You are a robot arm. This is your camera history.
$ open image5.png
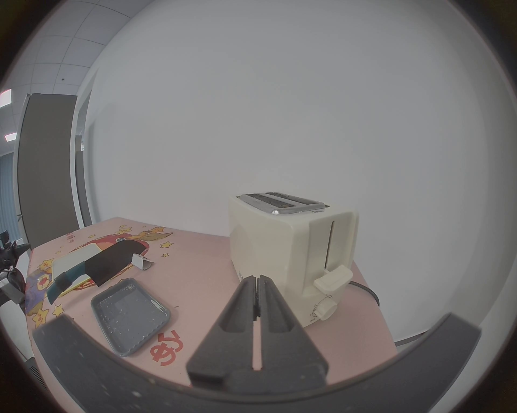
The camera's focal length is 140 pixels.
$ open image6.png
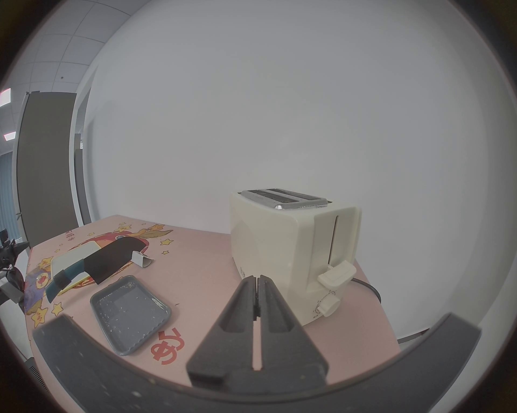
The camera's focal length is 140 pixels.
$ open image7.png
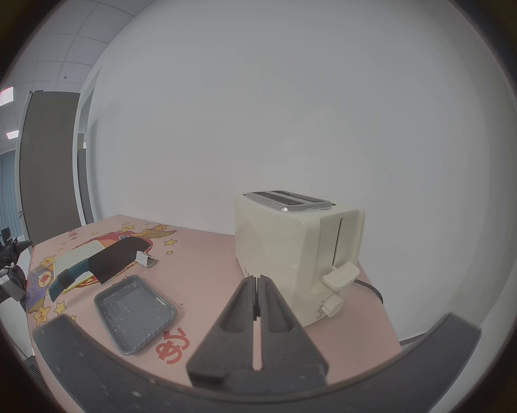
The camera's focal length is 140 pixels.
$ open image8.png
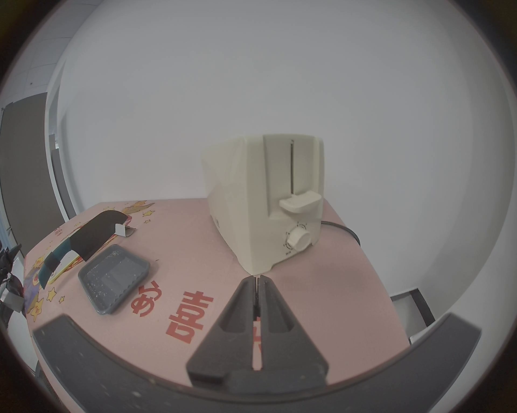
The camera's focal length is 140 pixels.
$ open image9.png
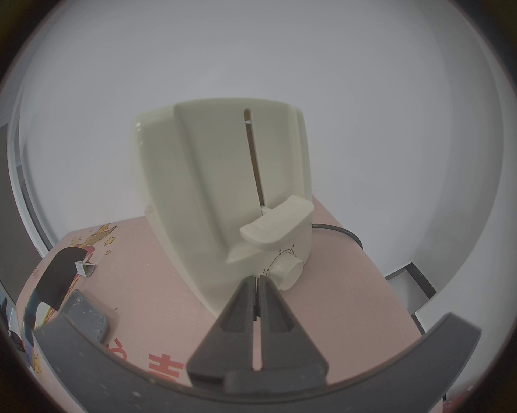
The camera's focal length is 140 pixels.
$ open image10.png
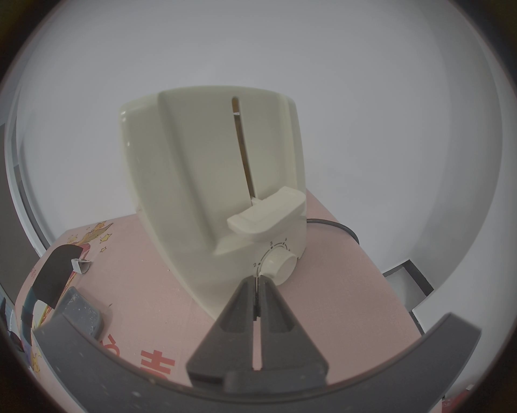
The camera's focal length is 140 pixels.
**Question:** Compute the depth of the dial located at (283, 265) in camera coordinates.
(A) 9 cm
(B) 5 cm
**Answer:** (A)

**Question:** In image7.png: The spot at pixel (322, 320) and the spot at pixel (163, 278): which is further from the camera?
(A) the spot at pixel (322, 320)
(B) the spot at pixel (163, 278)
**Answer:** (B)

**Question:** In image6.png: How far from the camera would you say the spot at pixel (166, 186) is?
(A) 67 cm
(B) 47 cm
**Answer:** (B)

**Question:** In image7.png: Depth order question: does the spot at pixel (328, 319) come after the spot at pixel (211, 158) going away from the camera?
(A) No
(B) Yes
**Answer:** (A)

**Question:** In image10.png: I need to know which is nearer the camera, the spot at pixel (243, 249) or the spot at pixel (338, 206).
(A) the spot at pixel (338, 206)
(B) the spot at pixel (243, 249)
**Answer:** (B)

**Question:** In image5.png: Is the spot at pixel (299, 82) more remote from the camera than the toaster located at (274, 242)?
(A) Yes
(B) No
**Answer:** (A)

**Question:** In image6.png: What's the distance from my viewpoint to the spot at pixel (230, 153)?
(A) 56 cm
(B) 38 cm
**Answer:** (B)

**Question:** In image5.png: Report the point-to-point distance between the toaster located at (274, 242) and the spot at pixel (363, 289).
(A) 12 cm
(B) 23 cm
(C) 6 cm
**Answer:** (B)

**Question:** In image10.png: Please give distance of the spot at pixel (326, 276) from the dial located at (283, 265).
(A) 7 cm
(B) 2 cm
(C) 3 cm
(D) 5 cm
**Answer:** (A)

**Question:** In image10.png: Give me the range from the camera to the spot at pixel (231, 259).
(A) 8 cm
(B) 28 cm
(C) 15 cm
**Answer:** (A)

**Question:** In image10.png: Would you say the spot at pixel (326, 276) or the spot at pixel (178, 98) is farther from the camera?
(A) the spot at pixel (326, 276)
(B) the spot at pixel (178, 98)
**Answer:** (A)

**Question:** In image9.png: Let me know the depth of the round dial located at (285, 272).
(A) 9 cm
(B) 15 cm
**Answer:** (A)

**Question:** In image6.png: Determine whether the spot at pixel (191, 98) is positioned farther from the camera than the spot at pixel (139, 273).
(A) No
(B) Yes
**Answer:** (B)

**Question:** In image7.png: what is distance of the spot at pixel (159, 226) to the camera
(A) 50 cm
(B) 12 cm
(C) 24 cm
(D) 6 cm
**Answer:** (A)

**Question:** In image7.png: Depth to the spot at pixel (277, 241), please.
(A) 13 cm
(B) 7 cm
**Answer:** (A)

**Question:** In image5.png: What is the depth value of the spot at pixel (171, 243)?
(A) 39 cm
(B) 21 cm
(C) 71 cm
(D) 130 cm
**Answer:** (A)

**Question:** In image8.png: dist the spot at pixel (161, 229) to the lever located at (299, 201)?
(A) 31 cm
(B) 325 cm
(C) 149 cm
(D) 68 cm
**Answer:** (A)

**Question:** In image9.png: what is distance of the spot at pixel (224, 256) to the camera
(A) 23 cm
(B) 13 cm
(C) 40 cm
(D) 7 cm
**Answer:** (D)

